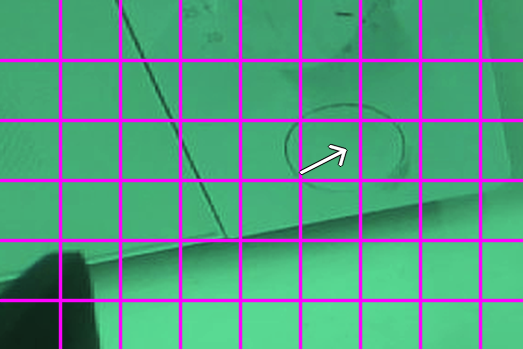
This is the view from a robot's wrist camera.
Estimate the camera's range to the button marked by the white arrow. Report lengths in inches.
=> 10.8 inches
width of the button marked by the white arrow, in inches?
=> 1.4 inches
